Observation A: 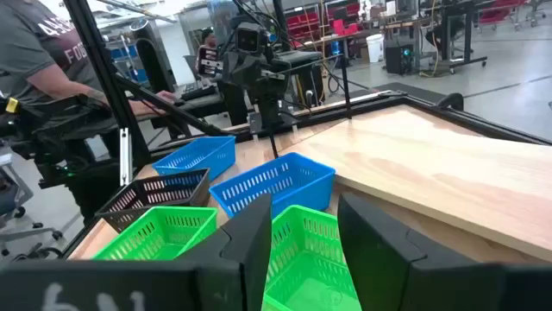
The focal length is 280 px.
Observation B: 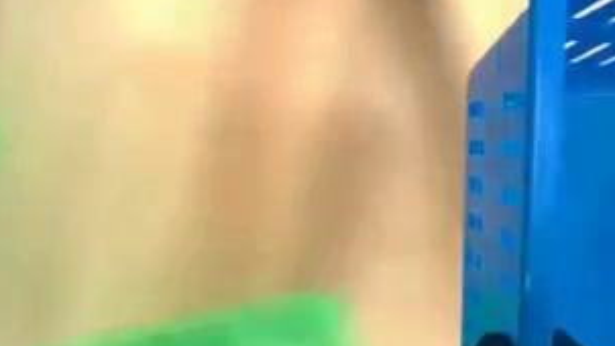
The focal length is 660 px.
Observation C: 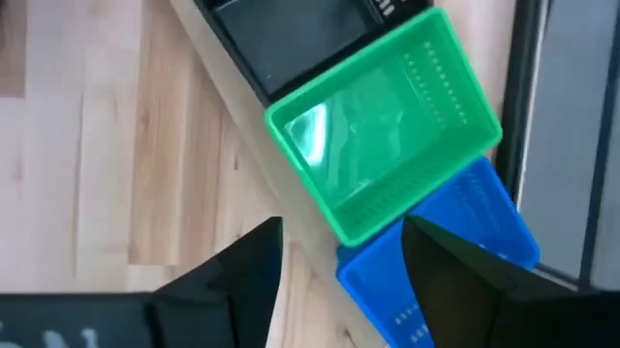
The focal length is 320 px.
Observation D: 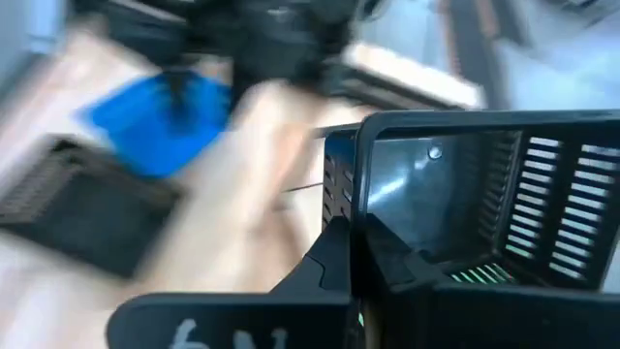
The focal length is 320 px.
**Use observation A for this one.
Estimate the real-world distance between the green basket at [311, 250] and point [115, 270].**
29.6 centimetres

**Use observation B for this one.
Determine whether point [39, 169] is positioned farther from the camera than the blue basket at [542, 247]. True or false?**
true

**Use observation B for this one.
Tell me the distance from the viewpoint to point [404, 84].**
33.9 centimetres

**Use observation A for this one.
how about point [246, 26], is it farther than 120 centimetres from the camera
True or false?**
false

